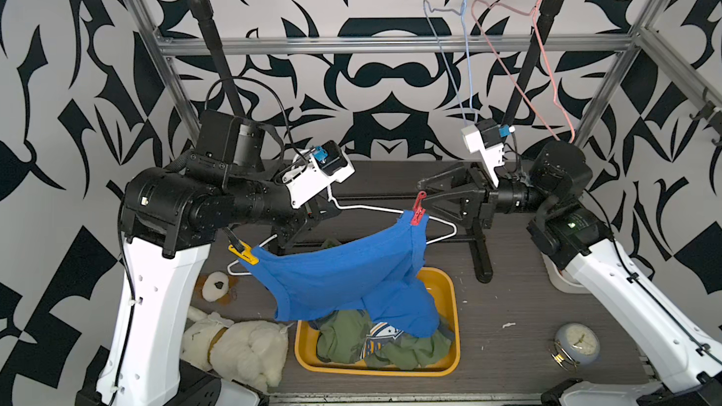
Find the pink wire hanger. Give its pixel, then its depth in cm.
(534, 109), 115.3 cm
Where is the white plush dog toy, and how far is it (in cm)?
(253, 354), 74.1 cm
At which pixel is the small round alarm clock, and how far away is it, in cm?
(580, 341), 82.7 cm
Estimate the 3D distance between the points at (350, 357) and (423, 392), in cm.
17.7
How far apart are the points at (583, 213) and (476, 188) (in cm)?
16.1
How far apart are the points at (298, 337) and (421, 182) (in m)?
0.452
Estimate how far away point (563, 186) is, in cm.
49.4
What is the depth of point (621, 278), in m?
0.468
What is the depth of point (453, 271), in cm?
98.2
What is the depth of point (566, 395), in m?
0.641
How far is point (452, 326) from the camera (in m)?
0.826
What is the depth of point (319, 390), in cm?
80.4
